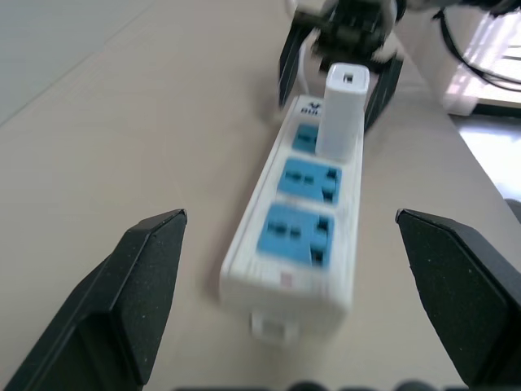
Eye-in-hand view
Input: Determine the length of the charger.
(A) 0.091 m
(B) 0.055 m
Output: (B)
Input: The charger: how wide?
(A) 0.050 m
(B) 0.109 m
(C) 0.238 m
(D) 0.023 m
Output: (D)
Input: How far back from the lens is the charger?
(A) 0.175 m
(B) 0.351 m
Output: (A)
